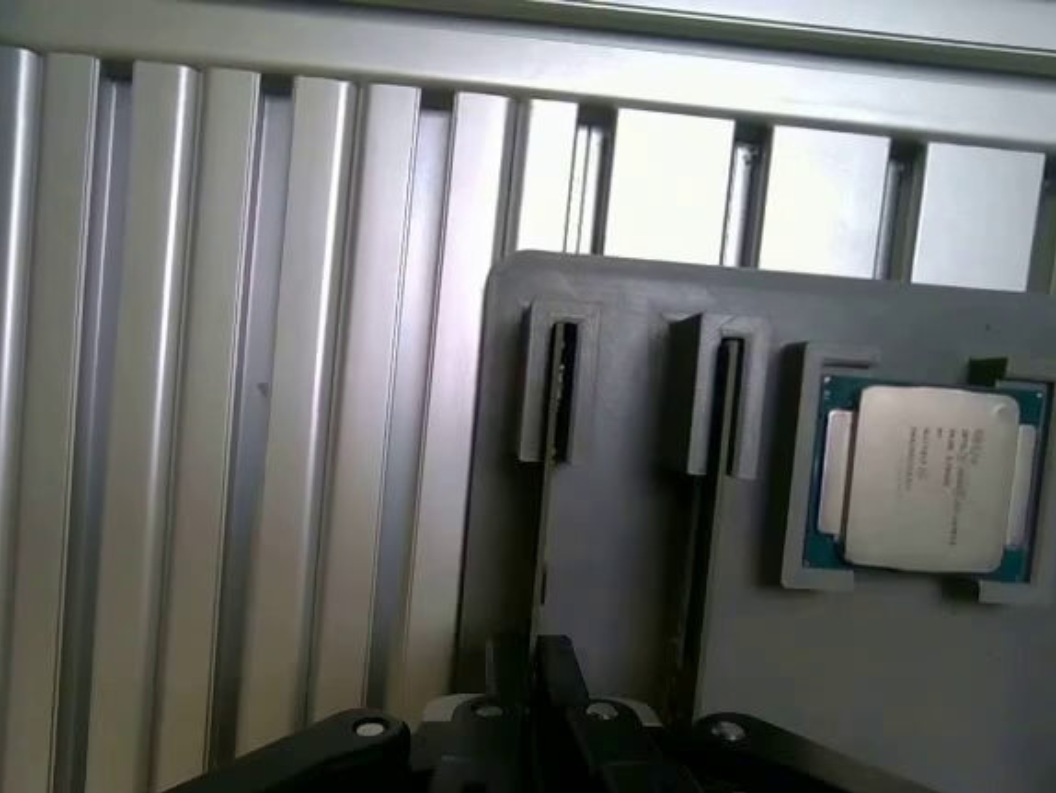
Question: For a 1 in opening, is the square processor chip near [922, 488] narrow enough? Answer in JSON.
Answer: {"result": false}

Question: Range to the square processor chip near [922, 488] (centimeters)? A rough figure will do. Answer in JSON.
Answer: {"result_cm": 16}

